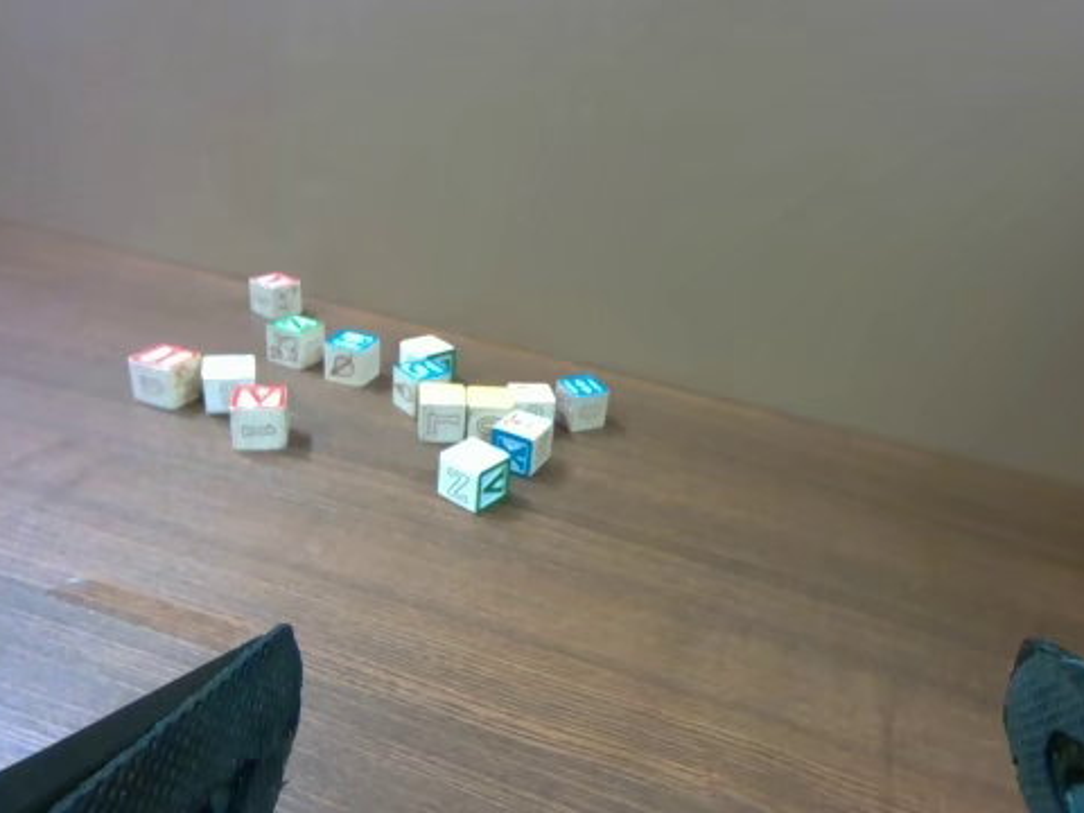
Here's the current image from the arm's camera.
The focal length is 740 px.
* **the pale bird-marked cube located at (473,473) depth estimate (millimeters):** 420
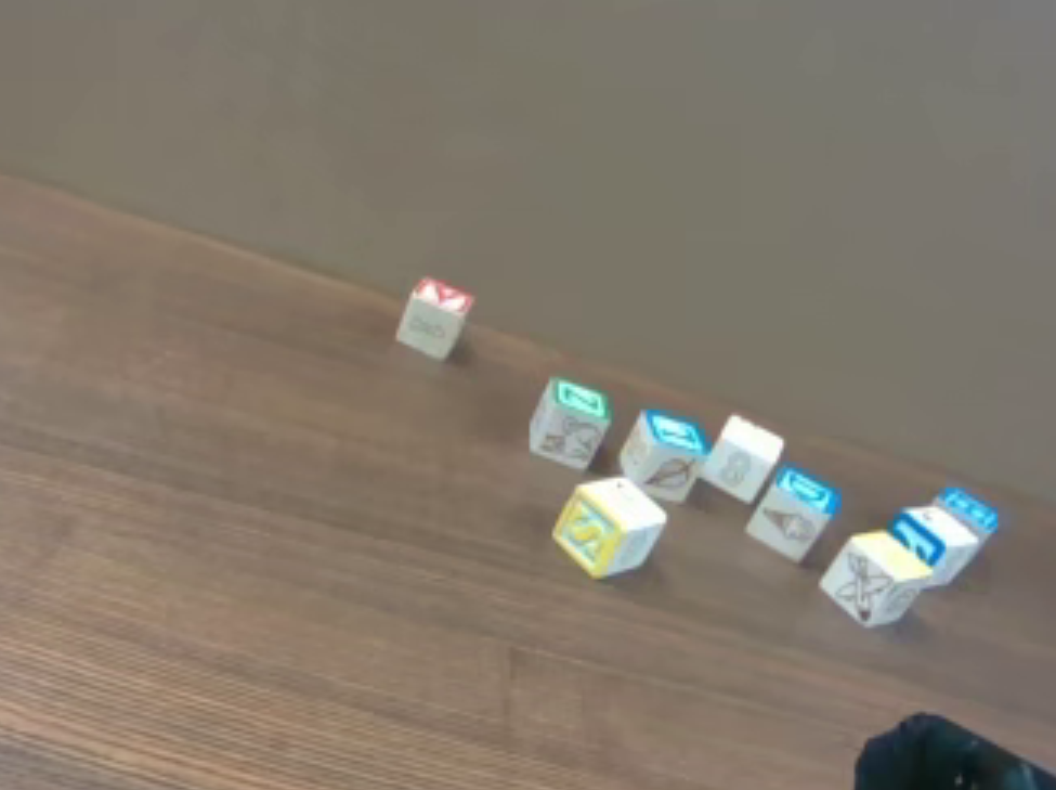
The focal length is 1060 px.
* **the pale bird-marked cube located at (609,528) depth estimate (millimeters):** 436
